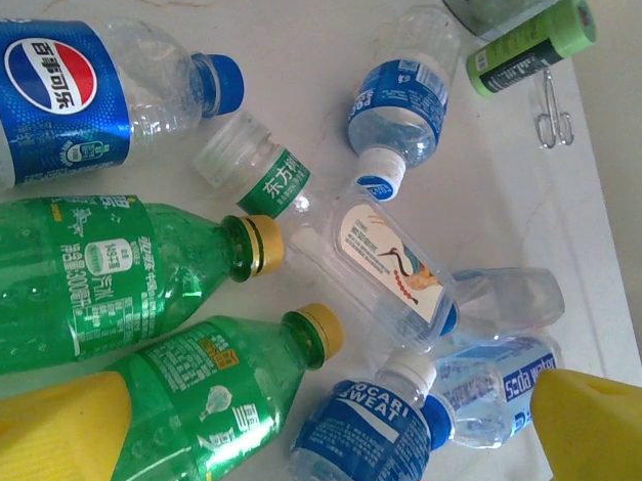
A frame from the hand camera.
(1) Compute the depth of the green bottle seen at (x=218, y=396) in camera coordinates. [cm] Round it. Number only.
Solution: 15
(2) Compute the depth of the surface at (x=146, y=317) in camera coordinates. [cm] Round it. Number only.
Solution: 14
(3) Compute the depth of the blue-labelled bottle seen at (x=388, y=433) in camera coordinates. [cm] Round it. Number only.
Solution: 19
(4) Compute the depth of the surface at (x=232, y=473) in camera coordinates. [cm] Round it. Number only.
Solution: 20
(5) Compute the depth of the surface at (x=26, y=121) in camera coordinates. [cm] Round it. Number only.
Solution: 13
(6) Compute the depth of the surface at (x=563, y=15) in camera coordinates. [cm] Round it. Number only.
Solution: 35
